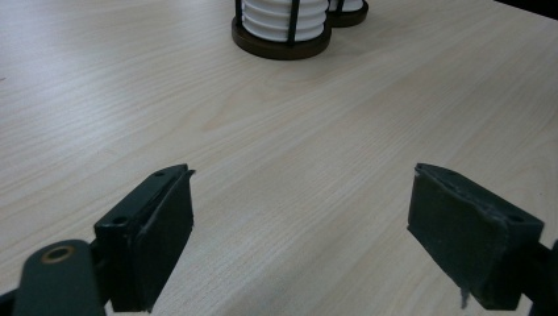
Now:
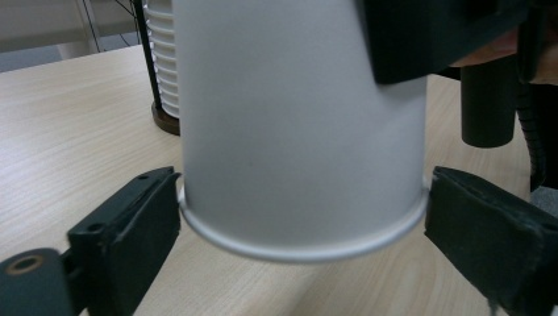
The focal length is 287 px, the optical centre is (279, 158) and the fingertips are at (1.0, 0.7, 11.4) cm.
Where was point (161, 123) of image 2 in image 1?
[240, 40]
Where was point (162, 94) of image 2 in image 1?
[246, 10]
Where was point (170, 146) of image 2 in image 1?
[250, 66]
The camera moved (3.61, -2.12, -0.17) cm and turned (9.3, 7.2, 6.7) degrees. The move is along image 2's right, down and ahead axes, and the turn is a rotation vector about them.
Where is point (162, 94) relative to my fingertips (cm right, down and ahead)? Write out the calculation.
Match in image 1: (246, 10)
Lens distortion: small
With the camera's turn undone = (246, 10) rotated by (-9.3, -7.2, -6.7) degrees = (198, 69)
Disparity in x = 198 − 162 = 36 px
Pixels from centre = 198 − 279 = -81 px
Depth = (focal length × move right − pixels from centre × move ahead) ÷ disparity = (287 × 3.61 − (-81) × (-0.17)) ÷ 36 = (1036.07 − 13.77) ÷ 36 = 1022.3 ÷ 36 = 28.4 cm
Right of the camera = (x − centre x) × depth ÷ focal length = (162 − 279) × 28.4 ÷ 287 = -11.6 cm
Down from the camera = (y − centre y) × depth ÷ focal length = (94 − 158) × 28.4 ÷ 287 = -6.3 cm
From the fingertips = (right, down, depth) − fingertips = (-11.6, -6.3, 28.4) − (1.0, 0.7, 11.4) = (-12.6, -7.0, 17.0) cm
Would closing now pinch that exact spot? no
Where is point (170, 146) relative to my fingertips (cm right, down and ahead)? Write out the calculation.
Match in image 1: (250, 66)
Lens distortion: small
With the camera's turn undone = (250, 66) rotated by (-9.3, -7.2, -6.7) degrees = (207, 120)
Disparity in x = 207 − 170 = 37 px
Pixels from centre = 207 − 279 = -72 px
Depth = (focal length × move right − pixels from centre × move ahead) ÷ disparity = (287 × 3.61 − (-72) × (-0.17)) ÷ 37 = (1036.07 − 12.24) ÷ 37 = 1023.83 ÷ 37 = 27.7 cm
Right of the camera = (x − centre x) × depth ÷ focal length = (170 − 279) × 27.7 ÷ 287 = -10.5 cm
Down from the camera = (y − centre y) × depth ÷ focal length = (146 − 158) × 27.7 ÷ 287 = -1.2 cm
From the fingertips = (right, down, depth) − fingertips = (-10.5, -1.2, 27.7) − (1.0, 0.7, 11.4) = (-11.5, -1.9, 16.3) cm
Would closing now pinch that exact spot? no
